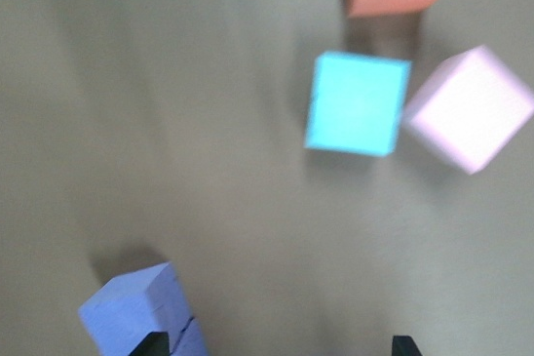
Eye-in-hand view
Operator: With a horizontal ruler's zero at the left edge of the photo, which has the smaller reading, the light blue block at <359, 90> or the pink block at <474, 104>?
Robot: the light blue block
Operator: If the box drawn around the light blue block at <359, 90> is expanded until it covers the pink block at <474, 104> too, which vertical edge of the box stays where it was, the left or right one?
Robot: left
